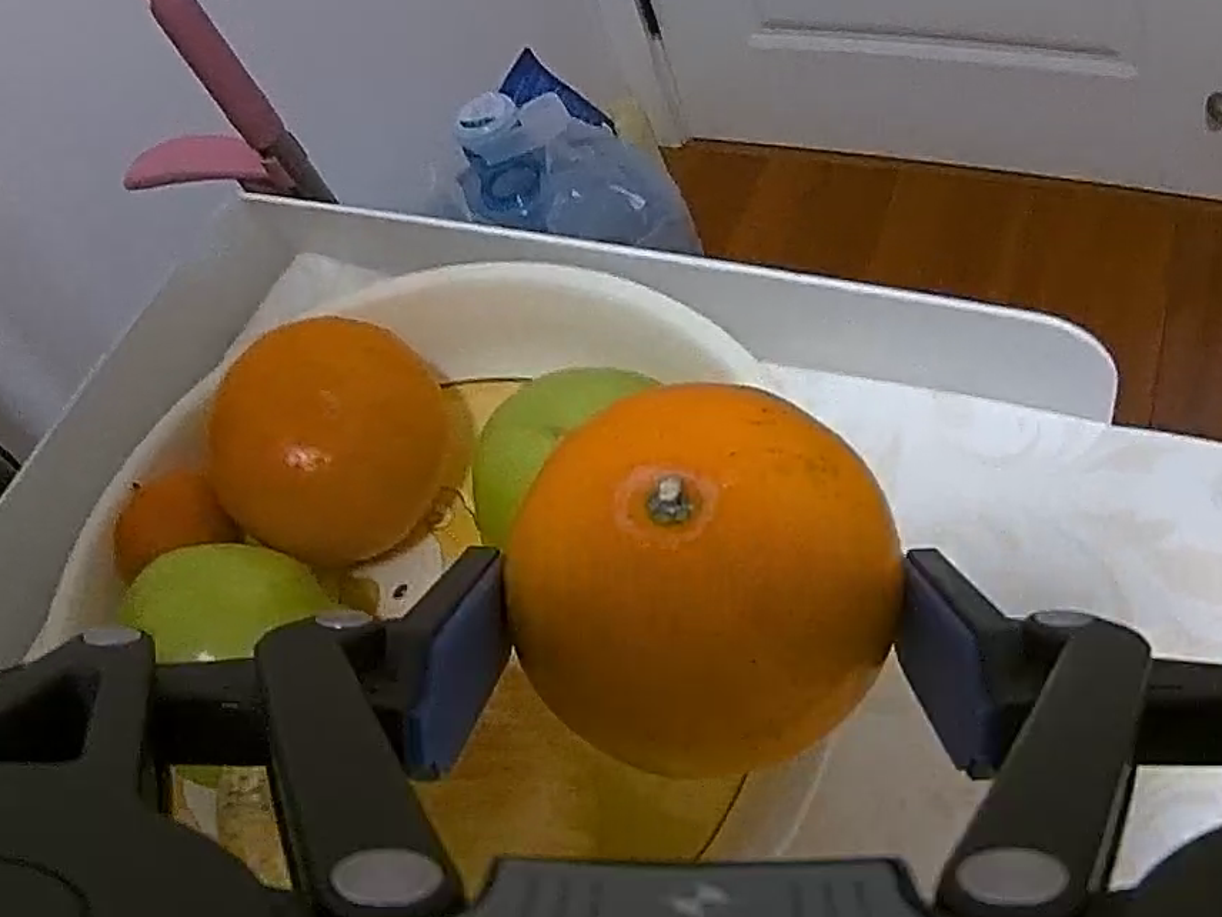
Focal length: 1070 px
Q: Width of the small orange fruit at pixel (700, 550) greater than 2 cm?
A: yes
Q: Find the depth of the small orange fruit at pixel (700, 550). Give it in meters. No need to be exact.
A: around 0.12 m
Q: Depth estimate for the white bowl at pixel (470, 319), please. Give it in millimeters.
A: around 280 mm
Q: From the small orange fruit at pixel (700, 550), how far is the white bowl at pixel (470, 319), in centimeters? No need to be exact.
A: around 17 cm
